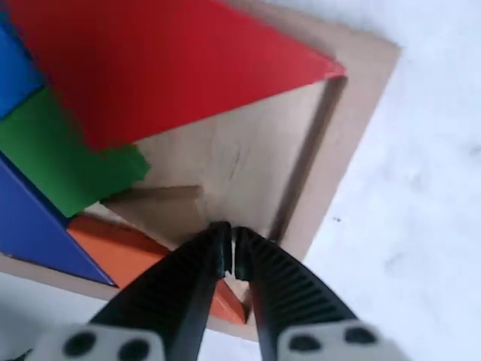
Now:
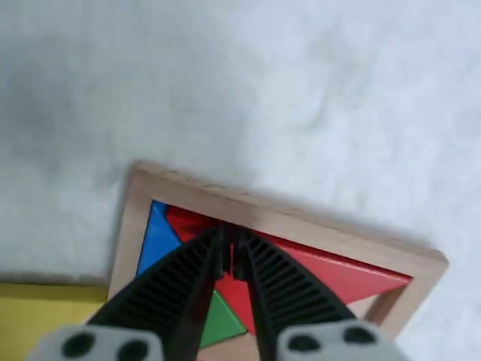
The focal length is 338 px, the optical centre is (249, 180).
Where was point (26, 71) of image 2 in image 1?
out of view
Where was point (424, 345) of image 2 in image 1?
[387, 233]
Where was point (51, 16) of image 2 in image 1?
out of view
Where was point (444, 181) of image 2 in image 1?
out of view
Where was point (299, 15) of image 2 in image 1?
out of view
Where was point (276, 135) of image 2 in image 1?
out of view
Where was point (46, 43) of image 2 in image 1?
out of view
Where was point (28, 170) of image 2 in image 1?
out of view
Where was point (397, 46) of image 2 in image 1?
out of view
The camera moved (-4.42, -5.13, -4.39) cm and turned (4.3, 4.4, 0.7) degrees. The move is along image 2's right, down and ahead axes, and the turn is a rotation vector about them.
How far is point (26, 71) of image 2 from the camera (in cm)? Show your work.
In image 1: out of view, so can't triangulate
Depth by eye ≈ 10.9 cm
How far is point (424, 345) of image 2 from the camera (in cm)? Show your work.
In image 1: (387, 233)
Lens distortion: small
With the camera's turn undone = (387, 233) rotated by (-4.3, -4.4, -0.7) degrees = (360, 256)
Disparity in y = 256 − 345 = -89 px
Pixels from centre = 256 − 180 = 76 px
Depth = (focal length × move down − pixels from centre × move ahead) ÷ disparity = (338 × (-5.13) − 76 × (-4.39)) ÷ (-89) = (-1733.94 − (-333.64)) ÷ (-89) = -1400.3 ÷ (-89) = 15.7 cm
